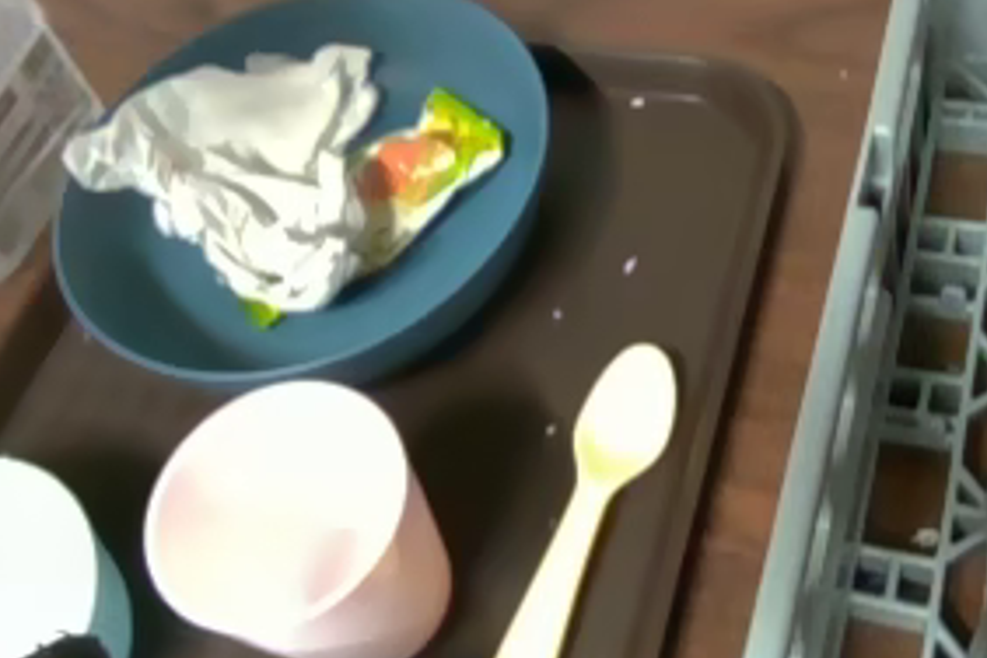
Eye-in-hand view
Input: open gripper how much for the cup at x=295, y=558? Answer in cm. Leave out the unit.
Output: 9.0
